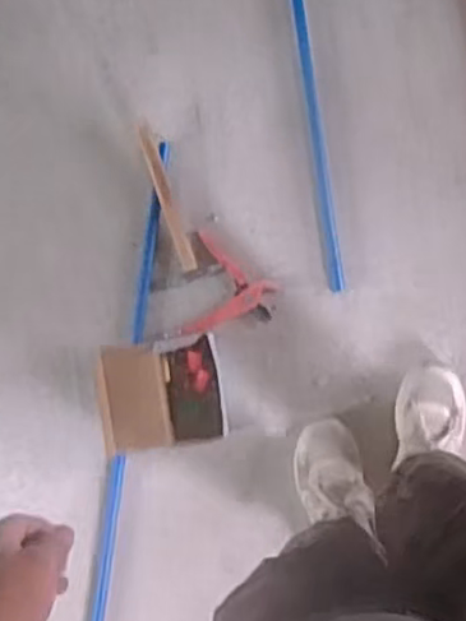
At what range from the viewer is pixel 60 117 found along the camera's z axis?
151.8 cm

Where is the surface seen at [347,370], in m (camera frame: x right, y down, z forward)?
(0.201, 0.104, 1.442)

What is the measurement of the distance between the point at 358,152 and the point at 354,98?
0.309ft

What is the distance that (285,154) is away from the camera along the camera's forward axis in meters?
1.447

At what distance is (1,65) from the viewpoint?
4.989 feet

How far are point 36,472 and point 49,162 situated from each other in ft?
1.893

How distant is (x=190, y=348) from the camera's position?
55.52 inches

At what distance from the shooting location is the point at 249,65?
147.9cm

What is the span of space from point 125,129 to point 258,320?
0.437 metres

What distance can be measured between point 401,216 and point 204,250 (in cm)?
35.0

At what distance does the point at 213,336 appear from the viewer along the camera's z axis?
1.442 meters

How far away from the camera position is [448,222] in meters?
1.423

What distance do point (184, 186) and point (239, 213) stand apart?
0.111m

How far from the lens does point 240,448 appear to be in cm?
145.6

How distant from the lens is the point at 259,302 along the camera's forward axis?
1445 millimetres

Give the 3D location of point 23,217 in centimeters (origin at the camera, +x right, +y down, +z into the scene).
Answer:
(-39.4, -17.6, 152.7)

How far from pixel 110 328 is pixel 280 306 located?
318mm

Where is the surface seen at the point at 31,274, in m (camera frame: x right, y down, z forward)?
(-0.379, -0.068, 1.526)
